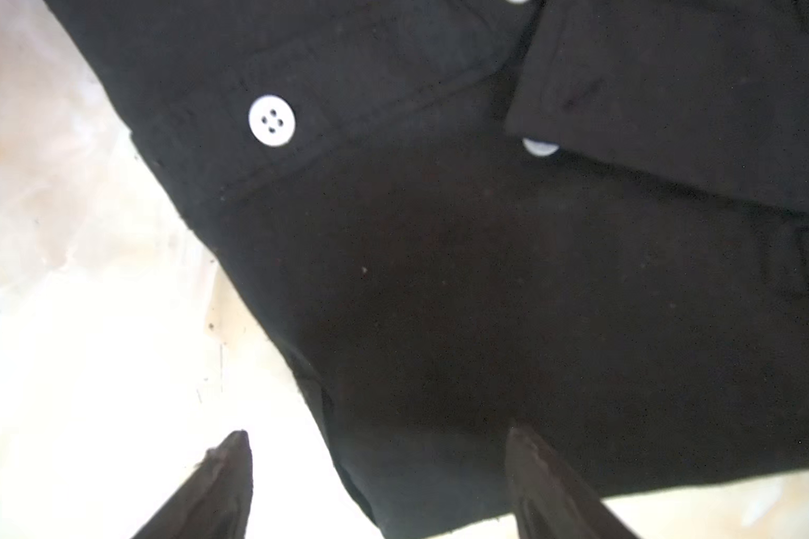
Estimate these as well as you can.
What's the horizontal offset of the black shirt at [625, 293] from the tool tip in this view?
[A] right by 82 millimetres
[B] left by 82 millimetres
[A]

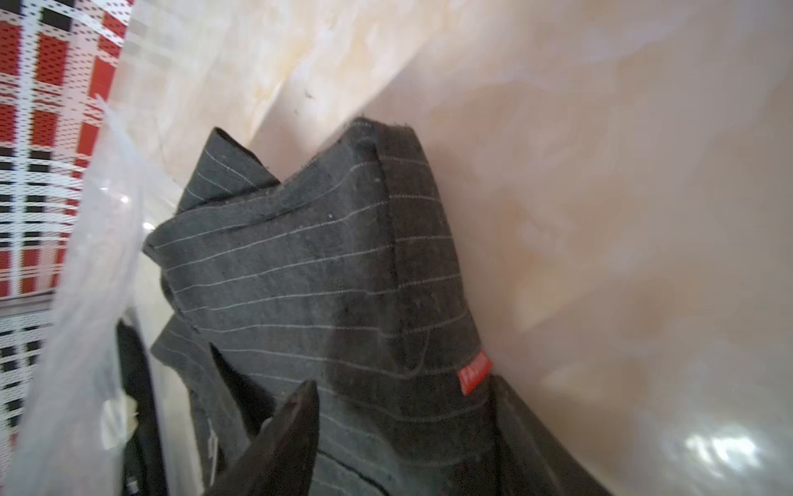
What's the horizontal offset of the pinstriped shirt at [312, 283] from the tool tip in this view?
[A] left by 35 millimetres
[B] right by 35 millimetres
[A]

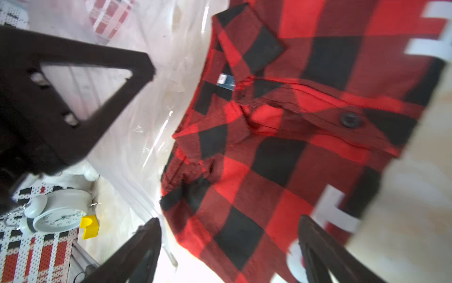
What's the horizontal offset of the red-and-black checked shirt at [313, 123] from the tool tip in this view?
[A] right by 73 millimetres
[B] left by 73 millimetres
[A]

